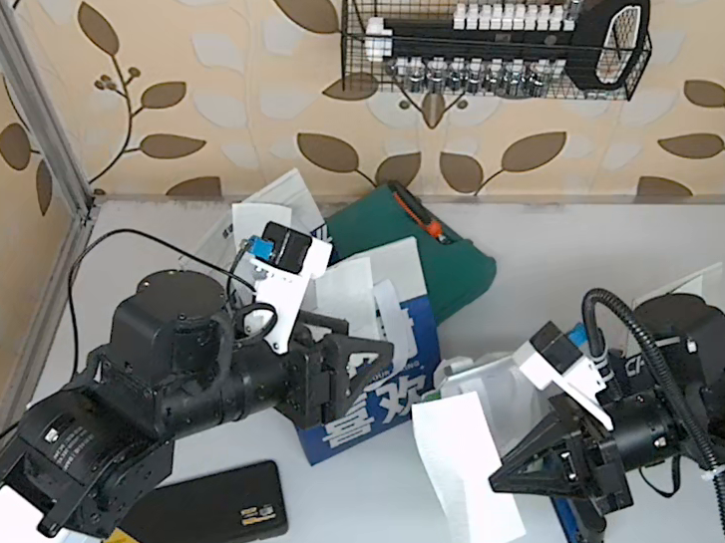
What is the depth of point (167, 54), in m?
1.048
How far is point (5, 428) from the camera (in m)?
1.020
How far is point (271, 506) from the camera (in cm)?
87.6
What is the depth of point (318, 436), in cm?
89.8
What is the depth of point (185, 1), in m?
0.997
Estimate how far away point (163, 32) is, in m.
1.028
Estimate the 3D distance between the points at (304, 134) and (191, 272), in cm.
71.3
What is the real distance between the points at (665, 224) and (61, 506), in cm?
103.0
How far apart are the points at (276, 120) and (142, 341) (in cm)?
75.1
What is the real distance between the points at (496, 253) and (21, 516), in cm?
81.3
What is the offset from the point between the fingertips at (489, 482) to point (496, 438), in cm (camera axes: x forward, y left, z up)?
-0.8, -0.5, 3.9
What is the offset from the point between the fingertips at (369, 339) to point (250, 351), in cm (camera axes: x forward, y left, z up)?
-9.2, 8.5, -0.1
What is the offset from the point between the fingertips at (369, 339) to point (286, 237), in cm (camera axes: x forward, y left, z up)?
-10.0, 5.8, 8.3
